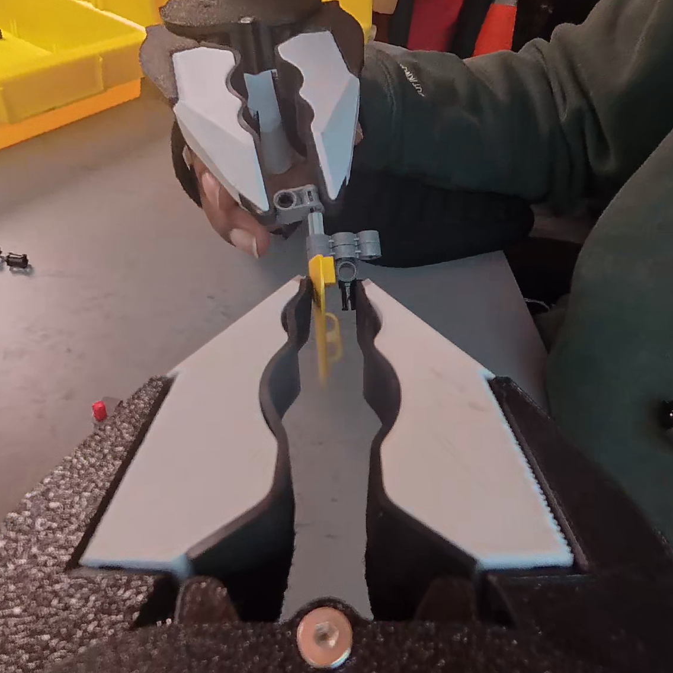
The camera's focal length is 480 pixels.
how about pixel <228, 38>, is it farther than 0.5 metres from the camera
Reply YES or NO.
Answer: NO
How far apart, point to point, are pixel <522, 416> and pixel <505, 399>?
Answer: 0.005 metres
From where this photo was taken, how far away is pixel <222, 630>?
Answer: 0.053 metres
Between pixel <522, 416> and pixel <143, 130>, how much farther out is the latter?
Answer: 0.278 metres
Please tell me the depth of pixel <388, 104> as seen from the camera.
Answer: 0.312 metres
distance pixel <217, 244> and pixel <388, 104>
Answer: 0.144 metres
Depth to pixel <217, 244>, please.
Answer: 0.299 metres
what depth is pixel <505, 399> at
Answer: 0.091 metres
